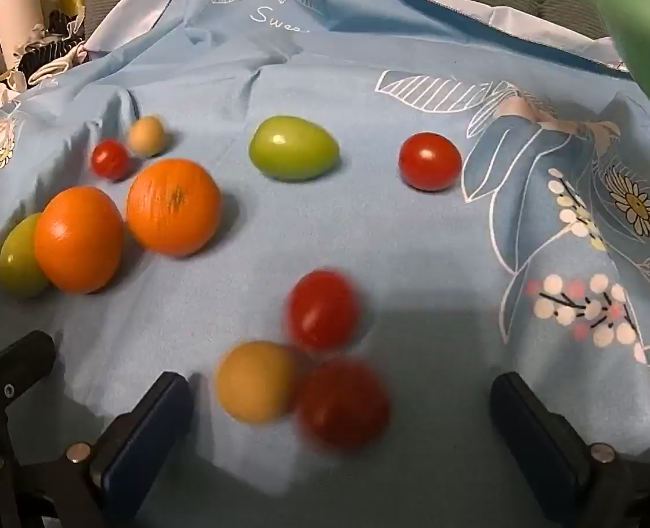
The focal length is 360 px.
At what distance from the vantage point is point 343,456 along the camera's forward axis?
10.6 cm

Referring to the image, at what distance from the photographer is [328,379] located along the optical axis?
10.4 cm

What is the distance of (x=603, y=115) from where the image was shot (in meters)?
0.26

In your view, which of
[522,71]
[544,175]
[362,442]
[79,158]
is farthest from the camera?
[522,71]

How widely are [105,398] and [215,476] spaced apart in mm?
58

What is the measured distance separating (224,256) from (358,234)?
6.4 cm

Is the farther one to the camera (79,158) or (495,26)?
(495,26)

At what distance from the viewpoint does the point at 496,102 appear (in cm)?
20.5

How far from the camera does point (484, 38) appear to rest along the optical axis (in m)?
0.39

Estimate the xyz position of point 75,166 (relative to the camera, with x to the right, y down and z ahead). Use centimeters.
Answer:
(-15.7, -6.2, 17.8)

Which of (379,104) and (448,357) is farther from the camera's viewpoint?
(379,104)

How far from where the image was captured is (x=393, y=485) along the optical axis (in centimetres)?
9.8

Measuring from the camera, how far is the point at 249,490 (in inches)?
3.83

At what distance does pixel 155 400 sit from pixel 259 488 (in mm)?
44

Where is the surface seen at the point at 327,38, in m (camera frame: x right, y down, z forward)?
(0.000, -0.272, 0.369)

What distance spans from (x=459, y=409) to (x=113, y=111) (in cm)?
28.0

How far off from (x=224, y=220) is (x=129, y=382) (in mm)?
94

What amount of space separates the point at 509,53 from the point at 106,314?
0.52 metres

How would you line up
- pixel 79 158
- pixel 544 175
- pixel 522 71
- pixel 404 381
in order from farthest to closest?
pixel 522 71
pixel 79 158
pixel 544 175
pixel 404 381

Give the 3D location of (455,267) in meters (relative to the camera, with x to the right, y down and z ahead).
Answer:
(0.059, 0.001, 0.155)

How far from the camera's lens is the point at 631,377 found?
0.08 m

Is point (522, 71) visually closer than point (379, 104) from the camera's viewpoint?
No

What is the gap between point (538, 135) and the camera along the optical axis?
161 millimetres
